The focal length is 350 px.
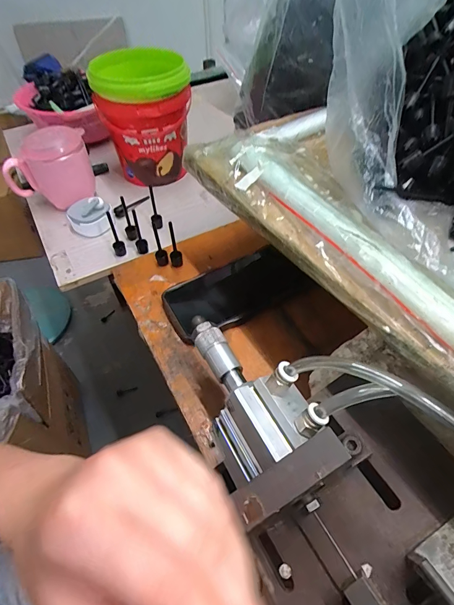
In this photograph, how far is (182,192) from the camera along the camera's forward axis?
544mm

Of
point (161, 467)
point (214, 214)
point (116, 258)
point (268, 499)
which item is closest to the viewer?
point (161, 467)

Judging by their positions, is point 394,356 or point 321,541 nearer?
point 321,541

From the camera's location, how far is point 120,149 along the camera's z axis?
505 mm

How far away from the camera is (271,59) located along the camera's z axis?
1.296ft

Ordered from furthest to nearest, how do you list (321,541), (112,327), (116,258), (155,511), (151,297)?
(112,327) > (116,258) > (151,297) > (321,541) > (155,511)

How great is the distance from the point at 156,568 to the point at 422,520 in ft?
0.60

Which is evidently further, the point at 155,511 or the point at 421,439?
the point at 421,439

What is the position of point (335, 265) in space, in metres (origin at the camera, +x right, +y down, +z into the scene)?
(0.074, -0.025, 0.238)

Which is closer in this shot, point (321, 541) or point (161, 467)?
point (161, 467)

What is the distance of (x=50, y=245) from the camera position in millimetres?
475

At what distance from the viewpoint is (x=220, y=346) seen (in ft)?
0.91

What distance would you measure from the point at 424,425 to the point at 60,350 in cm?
122.7

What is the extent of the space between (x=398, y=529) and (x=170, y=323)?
26.1 centimetres

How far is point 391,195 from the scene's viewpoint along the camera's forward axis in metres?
0.25

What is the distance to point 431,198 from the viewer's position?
0.877ft

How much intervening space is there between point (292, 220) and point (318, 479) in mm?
177

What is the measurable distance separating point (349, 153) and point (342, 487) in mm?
246

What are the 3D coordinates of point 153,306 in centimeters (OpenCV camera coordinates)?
(-8.4, 0.5, 39.8)

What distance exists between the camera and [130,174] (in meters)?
0.55

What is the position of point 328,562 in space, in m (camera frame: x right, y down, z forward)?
(0.064, 0.165, 0.222)

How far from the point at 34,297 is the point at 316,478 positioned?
1372mm

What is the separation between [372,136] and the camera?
0.831 feet
